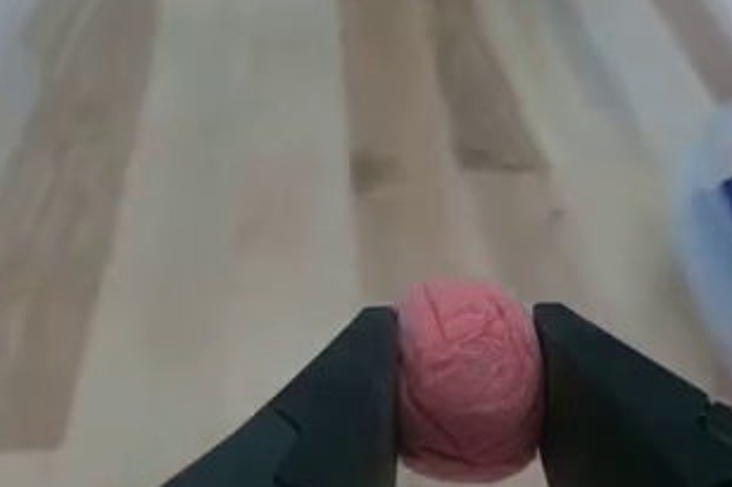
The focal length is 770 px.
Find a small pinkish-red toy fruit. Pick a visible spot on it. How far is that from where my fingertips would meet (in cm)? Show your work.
Where the fingertips would meet: pixel (466, 335), depth ≈ 10.9 cm
Small pinkish-red toy fruit: pixel (464, 378), depth ≈ 9.1 cm
Ahead = object depth − fingertip depth = 9.1 − 10.9 = -1.8 cm
Right of the fingertips ≈ -0.2 cm
Down from the fingertips ≈ 0.2 cm
Distance = √(ahead² + right² + down²) = √((-1.8)² + (-0.2)² + 0.2²) = 1.8 cm
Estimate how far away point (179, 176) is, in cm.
29.8
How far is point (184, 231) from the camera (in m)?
0.277
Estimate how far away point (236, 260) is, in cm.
26.9
